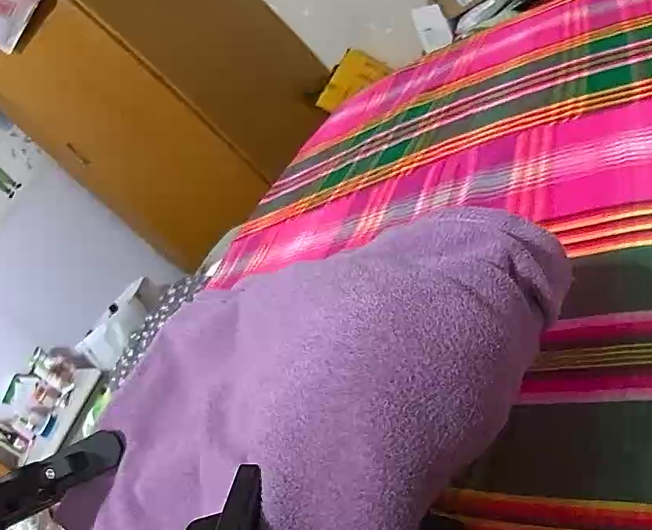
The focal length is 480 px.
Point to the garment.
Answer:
(349, 378)

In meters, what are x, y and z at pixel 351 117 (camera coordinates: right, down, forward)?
(0.033, -0.199, 0.630)

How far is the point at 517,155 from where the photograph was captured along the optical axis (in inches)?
11.58

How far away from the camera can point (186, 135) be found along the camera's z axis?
1.29 metres

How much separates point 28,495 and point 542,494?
0.731 ft

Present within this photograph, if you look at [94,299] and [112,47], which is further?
[94,299]

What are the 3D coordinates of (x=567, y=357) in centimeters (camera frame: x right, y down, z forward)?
(9.5, 3.3, 17.0)

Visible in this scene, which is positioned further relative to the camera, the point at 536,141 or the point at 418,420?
the point at 536,141

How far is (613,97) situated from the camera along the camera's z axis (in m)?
0.27

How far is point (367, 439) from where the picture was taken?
0.296 feet

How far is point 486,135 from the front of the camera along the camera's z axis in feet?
1.11

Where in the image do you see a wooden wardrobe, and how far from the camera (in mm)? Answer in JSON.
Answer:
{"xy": [130, 73], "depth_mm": 1171}

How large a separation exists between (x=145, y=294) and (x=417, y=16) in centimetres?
125.5

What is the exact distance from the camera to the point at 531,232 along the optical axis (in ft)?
0.43

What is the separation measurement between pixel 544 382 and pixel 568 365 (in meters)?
0.01

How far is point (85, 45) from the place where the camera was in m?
1.12

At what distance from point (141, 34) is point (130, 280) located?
1.03 meters

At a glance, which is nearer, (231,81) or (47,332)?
(231,81)

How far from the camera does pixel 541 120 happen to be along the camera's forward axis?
0.999ft
